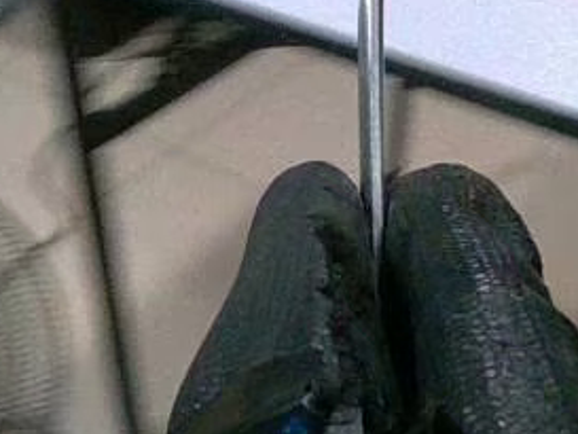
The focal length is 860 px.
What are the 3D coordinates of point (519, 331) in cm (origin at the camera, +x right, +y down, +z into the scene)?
(1.7, 0.8, 6.5)

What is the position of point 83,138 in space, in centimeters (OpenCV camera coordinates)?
(-16.5, -6.4, 69.2)

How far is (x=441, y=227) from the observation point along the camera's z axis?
76mm

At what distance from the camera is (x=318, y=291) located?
67 mm

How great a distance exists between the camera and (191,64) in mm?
768

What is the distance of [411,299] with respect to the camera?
72 millimetres

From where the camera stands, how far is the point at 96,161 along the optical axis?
0.710m

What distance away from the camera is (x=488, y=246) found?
2.91 inches

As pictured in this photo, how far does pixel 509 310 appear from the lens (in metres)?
0.066

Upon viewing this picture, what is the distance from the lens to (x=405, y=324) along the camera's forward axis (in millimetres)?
71

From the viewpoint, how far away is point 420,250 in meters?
0.075
